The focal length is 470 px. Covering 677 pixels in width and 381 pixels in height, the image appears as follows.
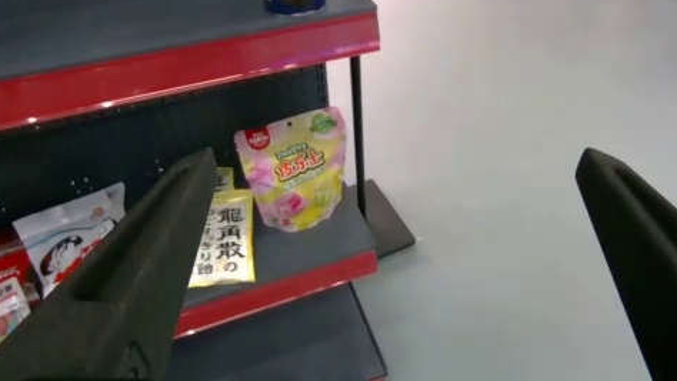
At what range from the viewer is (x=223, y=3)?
1.683 ft

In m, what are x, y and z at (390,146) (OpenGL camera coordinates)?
(0.197, 0.160, -1.710)

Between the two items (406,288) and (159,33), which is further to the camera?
(406,288)

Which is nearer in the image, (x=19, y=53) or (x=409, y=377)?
(x=19, y=53)

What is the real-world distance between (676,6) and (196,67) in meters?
2.883

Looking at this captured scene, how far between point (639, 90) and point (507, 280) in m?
1.217

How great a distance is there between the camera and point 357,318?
1.158 metres

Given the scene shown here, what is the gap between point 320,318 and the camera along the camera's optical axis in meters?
1.159

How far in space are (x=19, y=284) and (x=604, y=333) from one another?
1287 millimetres

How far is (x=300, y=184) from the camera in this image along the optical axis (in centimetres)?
77.3

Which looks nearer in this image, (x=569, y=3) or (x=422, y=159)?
(x=422, y=159)

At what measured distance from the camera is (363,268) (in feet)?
2.633

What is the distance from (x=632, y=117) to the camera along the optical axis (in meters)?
1.813

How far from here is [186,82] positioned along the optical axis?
0.461 meters

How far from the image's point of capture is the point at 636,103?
1869 mm

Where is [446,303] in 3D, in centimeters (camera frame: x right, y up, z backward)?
(29.8, -30.8, -127.3)

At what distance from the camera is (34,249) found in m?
0.766

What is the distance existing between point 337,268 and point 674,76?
202.3 centimetres

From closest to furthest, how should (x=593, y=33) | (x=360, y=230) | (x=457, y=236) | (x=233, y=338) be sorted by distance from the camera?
(x=360, y=230) < (x=233, y=338) < (x=457, y=236) < (x=593, y=33)

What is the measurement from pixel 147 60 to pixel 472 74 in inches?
69.60

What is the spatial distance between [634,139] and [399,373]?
1304 mm

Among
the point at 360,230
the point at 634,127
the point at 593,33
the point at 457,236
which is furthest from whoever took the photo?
the point at 593,33

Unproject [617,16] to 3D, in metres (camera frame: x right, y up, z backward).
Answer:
(1.439, 0.895, -2.327)
